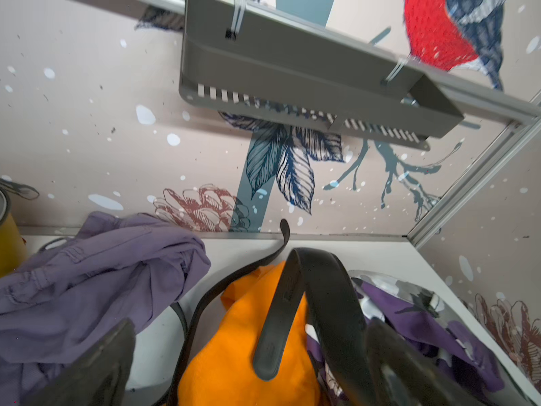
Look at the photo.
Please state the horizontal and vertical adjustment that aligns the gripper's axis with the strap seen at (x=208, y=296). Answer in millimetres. 71mm to the left, 240mm down
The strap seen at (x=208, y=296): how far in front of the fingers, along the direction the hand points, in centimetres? 22.5cm
